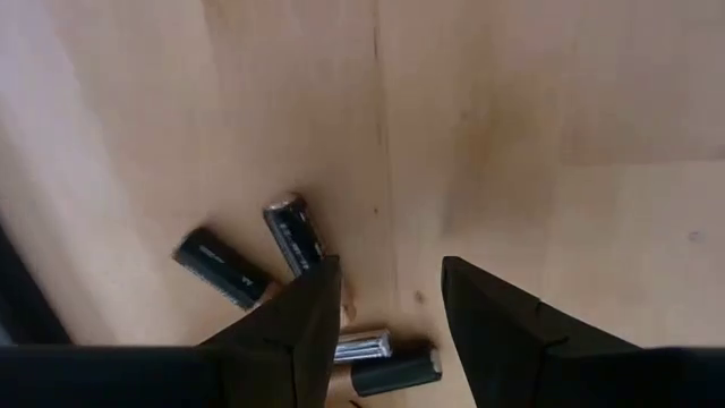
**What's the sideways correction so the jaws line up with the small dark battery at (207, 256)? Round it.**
Left by 6cm.

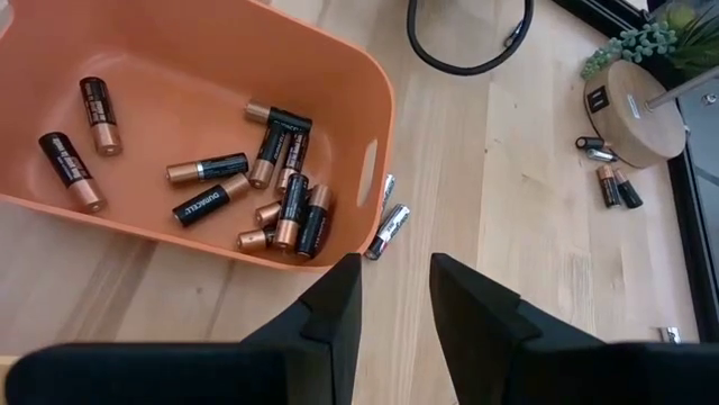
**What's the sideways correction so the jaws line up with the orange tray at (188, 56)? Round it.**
Left by 13cm.

